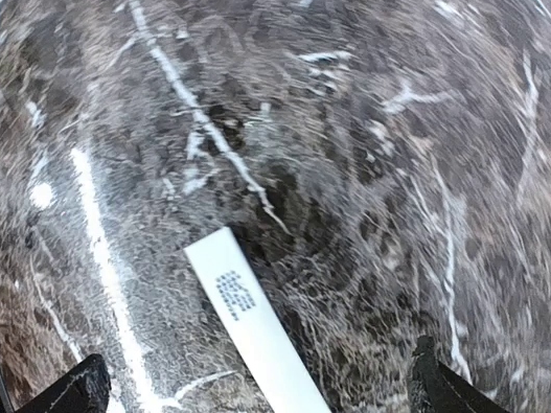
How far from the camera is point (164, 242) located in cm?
22.4

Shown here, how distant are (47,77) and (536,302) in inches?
17.31

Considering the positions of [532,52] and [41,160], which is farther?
[532,52]

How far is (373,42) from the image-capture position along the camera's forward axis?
0.262 metres

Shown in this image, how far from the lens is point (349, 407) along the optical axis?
210mm

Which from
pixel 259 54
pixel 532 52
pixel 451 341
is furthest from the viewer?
pixel 532 52

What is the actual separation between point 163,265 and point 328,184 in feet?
0.395

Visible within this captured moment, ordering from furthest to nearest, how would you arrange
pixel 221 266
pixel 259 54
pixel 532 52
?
pixel 532 52 → pixel 259 54 → pixel 221 266

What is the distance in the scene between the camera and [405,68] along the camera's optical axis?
259 millimetres

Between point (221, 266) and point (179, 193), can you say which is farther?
point (179, 193)

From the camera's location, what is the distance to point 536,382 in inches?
8.55

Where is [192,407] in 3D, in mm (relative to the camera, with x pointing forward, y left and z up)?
(205, 52, -131)

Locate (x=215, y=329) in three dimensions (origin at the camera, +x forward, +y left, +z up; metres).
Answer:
(0.216, 0.037, -0.078)

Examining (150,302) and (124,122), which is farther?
(124,122)

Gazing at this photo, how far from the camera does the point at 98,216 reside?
8.83 inches

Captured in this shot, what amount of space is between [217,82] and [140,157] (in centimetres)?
7.8

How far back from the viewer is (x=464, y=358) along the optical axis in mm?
219

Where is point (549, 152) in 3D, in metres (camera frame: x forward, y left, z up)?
(0.254, -0.246, 0.046)

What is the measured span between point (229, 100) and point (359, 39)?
0.386 ft

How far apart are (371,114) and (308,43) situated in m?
0.074

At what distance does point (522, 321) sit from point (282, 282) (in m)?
0.194

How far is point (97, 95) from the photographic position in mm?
241

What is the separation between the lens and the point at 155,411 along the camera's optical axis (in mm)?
202
